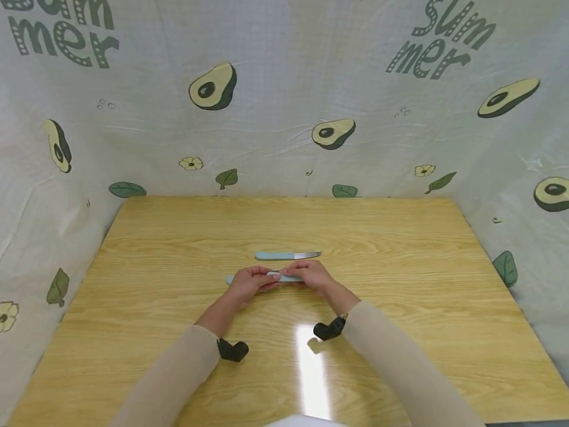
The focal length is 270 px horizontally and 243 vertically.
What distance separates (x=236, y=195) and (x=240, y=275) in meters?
0.33

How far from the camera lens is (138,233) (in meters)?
0.72

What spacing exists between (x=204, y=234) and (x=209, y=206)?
0.340 feet

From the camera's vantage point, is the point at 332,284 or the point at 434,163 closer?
the point at 332,284

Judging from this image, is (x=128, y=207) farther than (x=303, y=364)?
Yes

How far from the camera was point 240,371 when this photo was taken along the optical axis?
1.665 ft

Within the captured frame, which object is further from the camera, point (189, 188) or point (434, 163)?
point (189, 188)

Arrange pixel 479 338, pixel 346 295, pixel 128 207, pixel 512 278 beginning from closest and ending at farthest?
pixel 346 295
pixel 479 338
pixel 512 278
pixel 128 207

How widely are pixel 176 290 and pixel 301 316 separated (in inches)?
11.34

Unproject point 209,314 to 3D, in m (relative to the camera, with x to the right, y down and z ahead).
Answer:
(-0.132, 0.197, 0.480)

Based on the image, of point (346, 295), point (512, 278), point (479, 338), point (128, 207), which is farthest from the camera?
point (128, 207)

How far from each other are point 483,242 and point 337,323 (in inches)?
20.32

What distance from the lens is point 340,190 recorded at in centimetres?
80.3

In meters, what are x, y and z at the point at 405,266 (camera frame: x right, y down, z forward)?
(0.309, 0.149, 0.683)

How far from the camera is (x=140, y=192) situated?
2.620 feet

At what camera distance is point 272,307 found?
1.974 ft

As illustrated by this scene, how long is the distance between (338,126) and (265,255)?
0.38 metres

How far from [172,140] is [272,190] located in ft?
0.99

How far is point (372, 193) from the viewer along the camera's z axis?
821 millimetres

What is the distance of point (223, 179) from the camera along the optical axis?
76.1 cm

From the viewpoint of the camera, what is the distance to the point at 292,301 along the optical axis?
613mm

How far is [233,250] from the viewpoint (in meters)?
0.70

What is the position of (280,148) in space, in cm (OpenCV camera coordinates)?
(-1.0, -17.4, 65.9)
